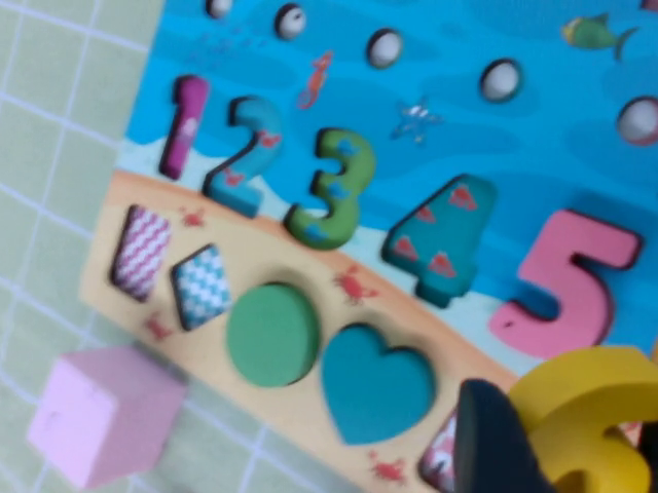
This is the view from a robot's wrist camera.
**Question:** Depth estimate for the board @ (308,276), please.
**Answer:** Approximately 20.1 cm

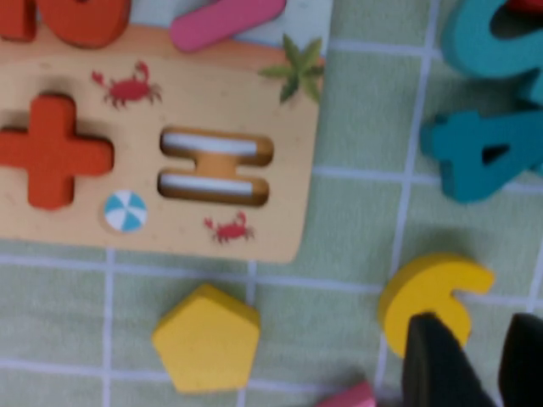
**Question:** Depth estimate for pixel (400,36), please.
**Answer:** Approximately 15.5 cm

